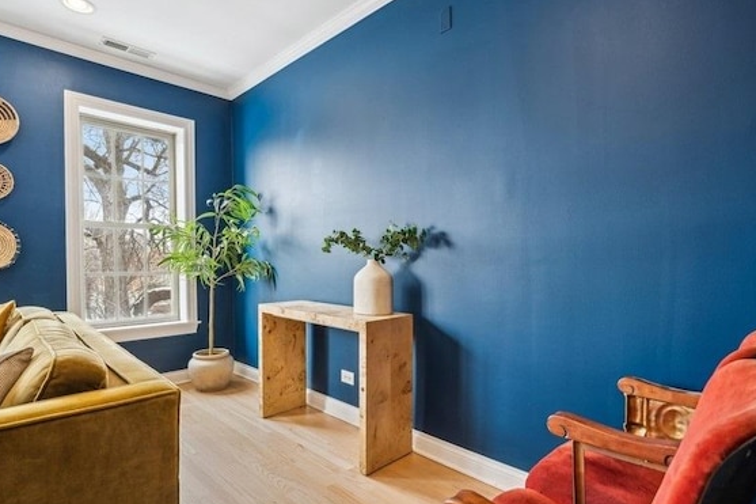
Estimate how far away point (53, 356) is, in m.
1.195
